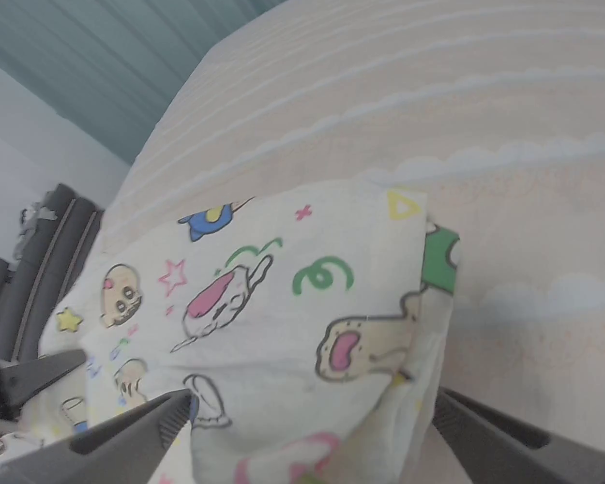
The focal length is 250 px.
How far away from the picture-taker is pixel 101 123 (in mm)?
1443

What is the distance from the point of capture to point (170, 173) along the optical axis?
1.043ft

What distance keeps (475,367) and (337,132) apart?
0.552ft

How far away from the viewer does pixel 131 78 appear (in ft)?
4.093

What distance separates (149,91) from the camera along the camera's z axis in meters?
1.357

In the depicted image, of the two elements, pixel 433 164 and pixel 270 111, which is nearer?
pixel 433 164

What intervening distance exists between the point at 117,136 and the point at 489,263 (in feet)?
7.375

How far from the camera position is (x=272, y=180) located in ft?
0.615

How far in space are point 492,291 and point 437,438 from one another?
0.201 ft

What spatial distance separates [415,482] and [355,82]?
272mm

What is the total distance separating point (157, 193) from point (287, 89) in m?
0.211

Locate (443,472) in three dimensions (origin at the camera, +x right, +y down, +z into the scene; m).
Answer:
(0.052, 0.081, 0.060)

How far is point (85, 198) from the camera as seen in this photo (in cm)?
144.7

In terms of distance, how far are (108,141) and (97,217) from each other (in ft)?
1.967

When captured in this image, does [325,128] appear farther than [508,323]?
Yes

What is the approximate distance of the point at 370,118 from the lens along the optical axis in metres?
0.171

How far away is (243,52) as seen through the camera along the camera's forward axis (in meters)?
0.505

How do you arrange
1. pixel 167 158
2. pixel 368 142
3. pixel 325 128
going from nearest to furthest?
pixel 368 142 < pixel 325 128 < pixel 167 158

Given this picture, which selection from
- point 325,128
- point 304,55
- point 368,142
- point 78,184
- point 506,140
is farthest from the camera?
point 78,184

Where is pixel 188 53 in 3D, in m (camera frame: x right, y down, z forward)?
(-0.642, -1.095, 1.187)

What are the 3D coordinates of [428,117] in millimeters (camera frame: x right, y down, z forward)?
(81, -82, 145)

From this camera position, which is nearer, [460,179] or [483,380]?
[483,380]

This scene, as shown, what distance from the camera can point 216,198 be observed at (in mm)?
216
